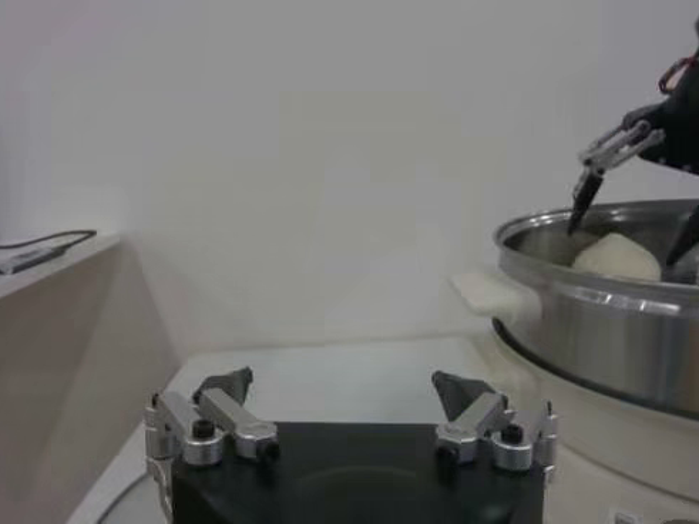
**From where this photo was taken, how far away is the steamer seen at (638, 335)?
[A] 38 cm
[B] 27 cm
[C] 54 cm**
[B]

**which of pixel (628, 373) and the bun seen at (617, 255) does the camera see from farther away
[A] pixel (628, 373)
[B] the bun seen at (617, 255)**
[B]

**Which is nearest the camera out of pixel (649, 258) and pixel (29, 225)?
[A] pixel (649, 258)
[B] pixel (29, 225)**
[A]

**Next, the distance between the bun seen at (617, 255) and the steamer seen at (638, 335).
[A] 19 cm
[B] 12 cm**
[A]

